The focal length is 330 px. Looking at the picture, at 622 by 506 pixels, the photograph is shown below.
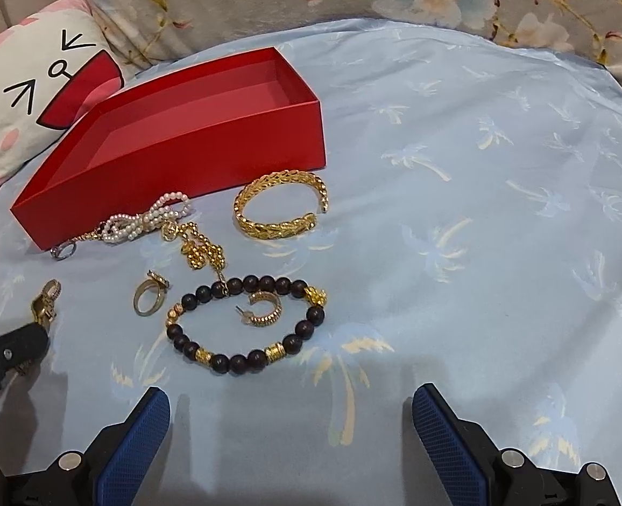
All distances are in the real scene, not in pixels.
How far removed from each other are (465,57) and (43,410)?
0.566 meters

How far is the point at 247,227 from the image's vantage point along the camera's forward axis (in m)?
0.186

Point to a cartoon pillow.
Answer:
(20, 84)

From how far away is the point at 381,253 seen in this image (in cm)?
16.9

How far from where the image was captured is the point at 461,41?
413 millimetres

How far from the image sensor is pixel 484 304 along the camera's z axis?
0.141 metres

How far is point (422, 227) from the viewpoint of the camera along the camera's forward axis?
0.589ft

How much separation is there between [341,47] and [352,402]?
47.1 cm

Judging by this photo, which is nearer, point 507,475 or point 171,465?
point 507,475

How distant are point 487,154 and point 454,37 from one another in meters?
0.347

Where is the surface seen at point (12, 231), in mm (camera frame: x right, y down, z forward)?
(-322, -39, 255)

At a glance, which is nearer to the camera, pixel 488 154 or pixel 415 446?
pixel 415 446

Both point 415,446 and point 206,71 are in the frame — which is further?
point 206,71

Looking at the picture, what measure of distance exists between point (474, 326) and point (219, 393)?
0.375ft

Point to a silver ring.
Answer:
(65, 249)

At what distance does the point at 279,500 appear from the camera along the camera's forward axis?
0.303 ft

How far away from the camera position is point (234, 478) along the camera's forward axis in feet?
0.326

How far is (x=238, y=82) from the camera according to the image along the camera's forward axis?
1.233 ft

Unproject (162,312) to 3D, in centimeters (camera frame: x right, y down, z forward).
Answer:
(-7.6, 2.9, 15.7)

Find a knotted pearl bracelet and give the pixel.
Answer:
(147, 220)

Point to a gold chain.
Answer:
(204,255)

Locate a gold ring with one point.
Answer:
[147,297]

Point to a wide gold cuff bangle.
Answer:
(280, 204)
